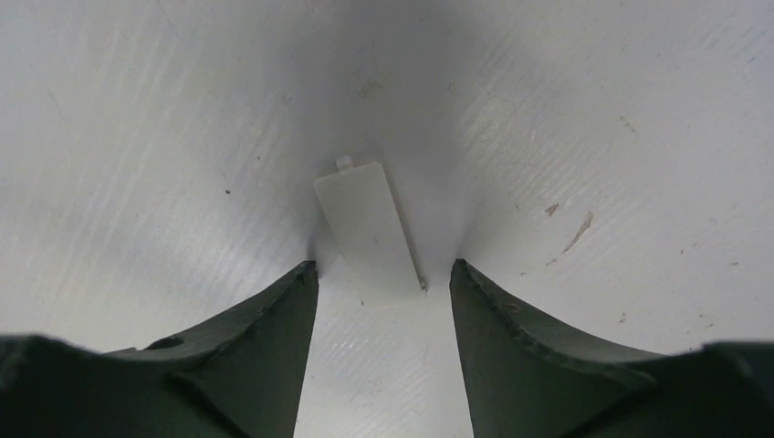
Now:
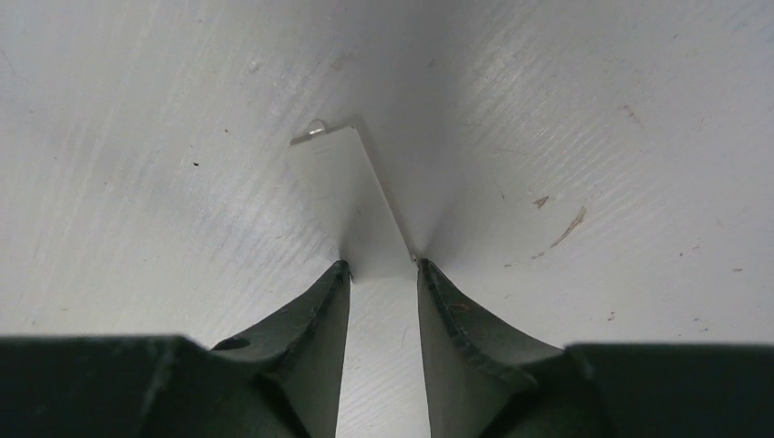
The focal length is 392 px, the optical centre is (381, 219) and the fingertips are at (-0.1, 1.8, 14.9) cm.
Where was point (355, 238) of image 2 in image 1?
[372, 265]
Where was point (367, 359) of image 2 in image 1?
[389, 381]
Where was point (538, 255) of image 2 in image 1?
[551, 261]
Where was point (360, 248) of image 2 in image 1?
[376, 275]
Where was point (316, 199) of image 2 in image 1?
[339, 228]
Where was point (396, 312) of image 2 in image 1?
[416, 330]
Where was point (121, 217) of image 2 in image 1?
[150, 248]
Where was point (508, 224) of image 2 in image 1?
[522, 233]
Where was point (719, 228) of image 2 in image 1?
[714, 225]
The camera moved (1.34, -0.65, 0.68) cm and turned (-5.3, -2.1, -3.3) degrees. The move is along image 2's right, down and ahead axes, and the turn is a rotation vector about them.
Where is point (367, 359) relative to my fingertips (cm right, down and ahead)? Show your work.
Match in image 1: (389, 381)
Lens distortion: small
Without the rotation = (389, 381) rotated by (5.3, 2.1, 3.3) degrees = (395, 341)
Parallax in x = 395 - 367 = 28 px
Pixels from centre = 395 - 381 = 14 px
Depth = (focal length * move right - pixels from centre * move ahead) / parallax = (392 * 1.34 - 14 * 0.68) / 28 = (525.28 - 9.52) / 28 = 515.76 / 28 = 18.4 cm
Right of the camera = (x - centre x) * depth / focal length = (367 - 381) * 18.4 / 392 = -0.7 cm
Down from the camera = (y - centre y) * depth / focal length = (359 - 219) * 18.4 / 392 = 6.6 cm
Offset = (right, down, depth) - fingertips = (-0.7, 6.6, 18.4) - (-0.1, 1.8, 14.9) = (-0.6, 4.8, 3.5) cm
Would the fingertips close on that exact spot? no
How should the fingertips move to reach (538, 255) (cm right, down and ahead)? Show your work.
Match in image 1: (551, 261)
Lens distortion: small
Without the rotation = (551, 261) rotated by (5.3, 2.1, 3.3) degrees = (565, 235)
Parallax in x = 565 - 538 = 27 px
Pixels from centre = 565 - 381 = 184 px
Depth = (focal length * move right - pixels from centre * move ahead) / parallax = (392 * 1.34 - 184 * 0.68) / 27 = (525.28 - 125.12) / 27 = 400.16 / 27 = 14.8 cm
Right of the camera = (x - centre x) * depth / focal length = (538 - 381) * 14.8 / 392 = 5.9 cm
Down from the camera = (y - centre y) * depth / focal length = (255 - 219) * 14.8 / 392 = 1.4 cm
Offset = (right, down, depth) - fingertips = (5.9, 1.4, 14.8) - (-0.1, 1.8, 14.9) = (6.0, -0.4, -0.1) cm
Would the fingertips close on that exact spot? no
